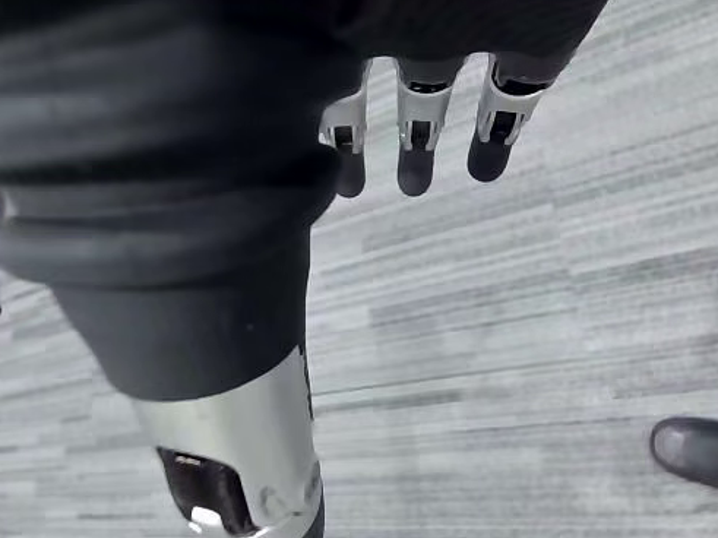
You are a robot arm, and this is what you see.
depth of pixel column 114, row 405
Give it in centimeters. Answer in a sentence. It's roughly 88.3 cm from the lens.
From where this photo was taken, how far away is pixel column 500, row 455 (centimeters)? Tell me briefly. Somewhere near 55.4 cm.
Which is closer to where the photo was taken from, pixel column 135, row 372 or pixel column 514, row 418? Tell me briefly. Pixel column 135, row 372, it seems.
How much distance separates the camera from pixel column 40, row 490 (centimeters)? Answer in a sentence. It's about 94.1 cm away.
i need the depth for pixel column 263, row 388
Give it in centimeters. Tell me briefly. Close to 7.1 cm.
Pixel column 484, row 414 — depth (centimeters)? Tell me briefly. 57.1 cm.
